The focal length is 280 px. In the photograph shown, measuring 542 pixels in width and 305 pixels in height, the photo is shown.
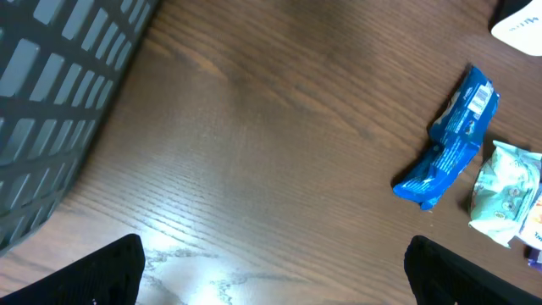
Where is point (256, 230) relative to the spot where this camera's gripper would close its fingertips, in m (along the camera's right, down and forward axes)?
(-0.017, 0.051, 0.210)

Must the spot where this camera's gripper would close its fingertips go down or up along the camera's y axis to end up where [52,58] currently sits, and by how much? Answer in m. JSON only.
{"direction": "up", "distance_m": 0.088}

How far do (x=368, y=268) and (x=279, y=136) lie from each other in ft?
0.639

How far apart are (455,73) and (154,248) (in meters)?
0.405

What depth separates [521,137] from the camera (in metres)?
0.362

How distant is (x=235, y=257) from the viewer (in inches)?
11.92

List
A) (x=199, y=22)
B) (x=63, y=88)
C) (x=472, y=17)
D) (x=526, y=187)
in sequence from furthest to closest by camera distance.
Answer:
1. (x=472, y=17)
2. (x=526, y=187)
3. (x=199, y=22)
4. (x=63, y=88)

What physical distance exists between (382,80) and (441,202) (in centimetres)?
17.3

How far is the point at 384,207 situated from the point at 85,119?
0.324 meters

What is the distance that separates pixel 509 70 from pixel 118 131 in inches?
18.68

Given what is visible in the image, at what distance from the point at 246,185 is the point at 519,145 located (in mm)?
365

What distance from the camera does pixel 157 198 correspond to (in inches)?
11.20

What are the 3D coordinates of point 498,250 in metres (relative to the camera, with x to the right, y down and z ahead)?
(0.304, 0.131, 0.365)

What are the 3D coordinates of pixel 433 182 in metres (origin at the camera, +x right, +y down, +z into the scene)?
(0.177, 0.032, 0.300)

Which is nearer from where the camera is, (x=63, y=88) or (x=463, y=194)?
(x=63, y=88)

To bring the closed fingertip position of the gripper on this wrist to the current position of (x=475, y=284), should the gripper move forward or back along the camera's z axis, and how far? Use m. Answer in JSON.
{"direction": "back", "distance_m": 0.030}

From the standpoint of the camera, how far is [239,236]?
0.302 m

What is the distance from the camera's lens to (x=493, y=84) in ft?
1.141

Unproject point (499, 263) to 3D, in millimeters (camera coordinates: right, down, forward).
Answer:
(306, 149, 367)

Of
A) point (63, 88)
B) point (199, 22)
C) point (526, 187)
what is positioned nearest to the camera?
point (63, 88)

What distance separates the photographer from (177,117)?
283 millimetres

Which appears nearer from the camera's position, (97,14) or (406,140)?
(97,14)

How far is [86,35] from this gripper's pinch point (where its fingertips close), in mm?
184

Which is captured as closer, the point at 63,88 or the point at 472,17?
the point at 63,88

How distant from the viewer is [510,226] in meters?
0.314

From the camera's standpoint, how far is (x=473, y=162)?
34.9 centimetres

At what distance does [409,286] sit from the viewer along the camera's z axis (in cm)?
34.5
